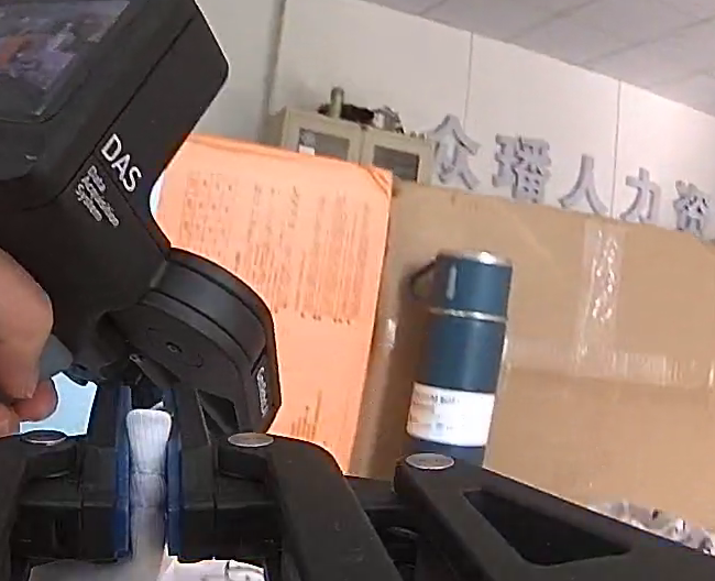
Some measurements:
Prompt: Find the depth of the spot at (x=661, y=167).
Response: 5.184 metres

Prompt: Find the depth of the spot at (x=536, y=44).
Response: 4.683 metres

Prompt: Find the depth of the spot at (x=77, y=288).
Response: 0.198 metres

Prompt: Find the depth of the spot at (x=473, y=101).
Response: 4.673 metres

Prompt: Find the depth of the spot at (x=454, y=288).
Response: 0.624 metres

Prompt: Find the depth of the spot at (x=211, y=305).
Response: 0.217 metres

